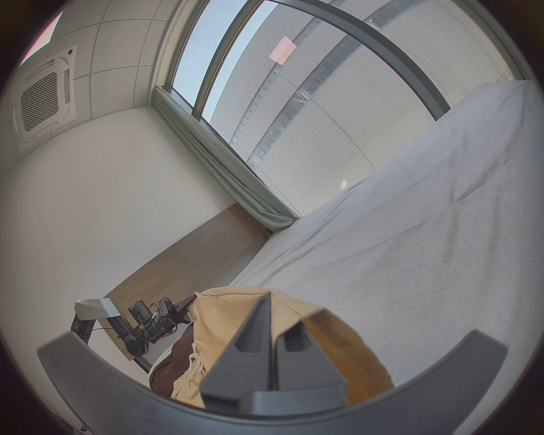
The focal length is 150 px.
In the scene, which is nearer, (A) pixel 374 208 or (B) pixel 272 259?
(A) pixel 374 208

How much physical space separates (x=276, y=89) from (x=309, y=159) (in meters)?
0.604

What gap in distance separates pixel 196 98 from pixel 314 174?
151.9 cm

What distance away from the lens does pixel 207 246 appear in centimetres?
106.0

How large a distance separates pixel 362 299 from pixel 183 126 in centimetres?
190.3

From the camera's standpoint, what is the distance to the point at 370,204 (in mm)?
430

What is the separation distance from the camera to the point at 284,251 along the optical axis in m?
0.725

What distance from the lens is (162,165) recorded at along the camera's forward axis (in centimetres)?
120.7

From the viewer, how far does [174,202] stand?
1.115m

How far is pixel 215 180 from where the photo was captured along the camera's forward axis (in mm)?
1435

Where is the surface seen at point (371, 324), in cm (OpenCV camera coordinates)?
(13.2, 14.1, 14.4)

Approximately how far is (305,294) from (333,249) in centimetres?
15.4

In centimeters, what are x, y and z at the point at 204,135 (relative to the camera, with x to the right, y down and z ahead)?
(-64.5, -78.7, 122.5)

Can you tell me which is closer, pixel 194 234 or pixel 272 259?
pixel 272 259

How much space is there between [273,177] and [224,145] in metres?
0.559

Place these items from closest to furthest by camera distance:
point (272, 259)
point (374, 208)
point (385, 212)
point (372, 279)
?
point (372, 279) < point (385, 212) < point (374, 208) < point (272, 259)

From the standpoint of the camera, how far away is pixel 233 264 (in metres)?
1.106

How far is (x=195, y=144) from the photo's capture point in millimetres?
1304

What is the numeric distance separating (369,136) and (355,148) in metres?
0.121

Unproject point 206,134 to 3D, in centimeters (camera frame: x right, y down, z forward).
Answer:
(-62.6, -79.7, 122.6)

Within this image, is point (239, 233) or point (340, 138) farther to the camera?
point (239, 233)

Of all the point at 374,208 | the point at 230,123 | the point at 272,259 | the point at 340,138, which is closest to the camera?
the point at 374,208

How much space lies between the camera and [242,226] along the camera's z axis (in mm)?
1312
